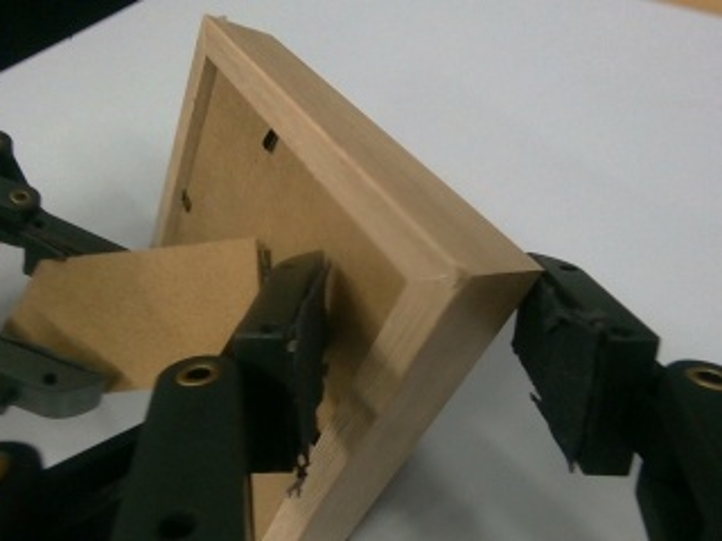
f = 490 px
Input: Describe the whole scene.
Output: A pale wooden frame with a brown fibreboard back is tilted on a white surface, with one of its edges between two black gripper fingers. A brown board flap sticks out from the back of the frame. More black mechanical parts with brass-coloured fittings are visible along the left and lower edges.
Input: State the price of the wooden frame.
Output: Can't tell from the photo.
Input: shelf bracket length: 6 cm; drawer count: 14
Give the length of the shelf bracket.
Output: 6 cm
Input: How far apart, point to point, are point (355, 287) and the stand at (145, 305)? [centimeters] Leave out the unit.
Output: 6.9
